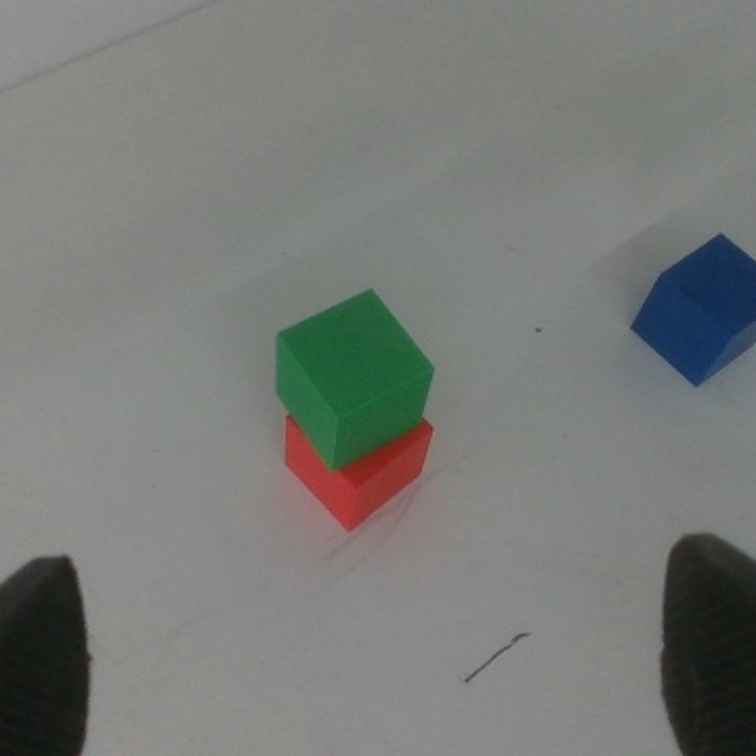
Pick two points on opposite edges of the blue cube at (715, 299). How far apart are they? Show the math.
True size ≈ 6.7 cm
Edge pixels: (664, 355), (751, 261)
Size in the image = sqrt((751 - 664)^2 + (355 - 261)^2) = 128 px
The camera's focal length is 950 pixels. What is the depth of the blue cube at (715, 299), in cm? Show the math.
Distance = focal length * true size / size in the image = 950 * 6.7 / 128 = 49.7 cm
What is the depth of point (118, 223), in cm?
59.0
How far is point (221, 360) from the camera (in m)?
0.533
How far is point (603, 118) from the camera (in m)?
0.651
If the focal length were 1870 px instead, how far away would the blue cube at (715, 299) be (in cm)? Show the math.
Distance = focal length * true size / size in the image = 1870 * 6.7 / 128 = 97.9 cm
